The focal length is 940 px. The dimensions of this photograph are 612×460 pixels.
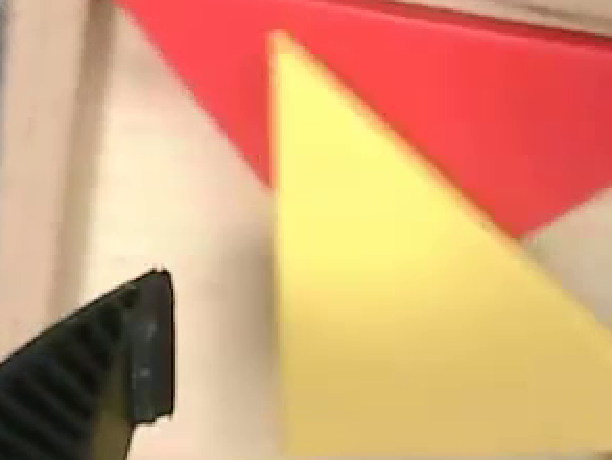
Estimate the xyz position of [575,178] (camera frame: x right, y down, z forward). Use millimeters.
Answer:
(39, -8, 141)

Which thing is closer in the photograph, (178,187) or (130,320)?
(130,320)

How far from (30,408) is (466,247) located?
61 millimetres

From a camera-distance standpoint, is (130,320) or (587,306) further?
(587,306)

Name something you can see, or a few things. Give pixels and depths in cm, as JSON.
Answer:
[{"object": "square wooden tray", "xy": [42, 72], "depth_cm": 12.7}, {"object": "red triangle", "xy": [562, 101], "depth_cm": 13.4}, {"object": "yellow triangle", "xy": [395, 323], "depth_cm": 13.6}]

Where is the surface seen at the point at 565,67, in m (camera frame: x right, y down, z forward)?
(0.036, -0.022, 0.131)

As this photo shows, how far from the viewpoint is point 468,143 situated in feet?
0.447

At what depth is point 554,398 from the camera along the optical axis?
0.454 feet

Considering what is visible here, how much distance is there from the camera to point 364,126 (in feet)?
0.405

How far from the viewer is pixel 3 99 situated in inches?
5.07

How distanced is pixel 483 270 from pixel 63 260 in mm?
64

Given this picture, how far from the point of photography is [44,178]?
13.7 centimetres

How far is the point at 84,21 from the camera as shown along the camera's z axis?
0.124 metres

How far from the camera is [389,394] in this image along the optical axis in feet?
0.464

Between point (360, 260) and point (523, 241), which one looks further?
point (523, 241)

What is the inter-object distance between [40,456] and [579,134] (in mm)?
86

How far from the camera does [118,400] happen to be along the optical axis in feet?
0.351
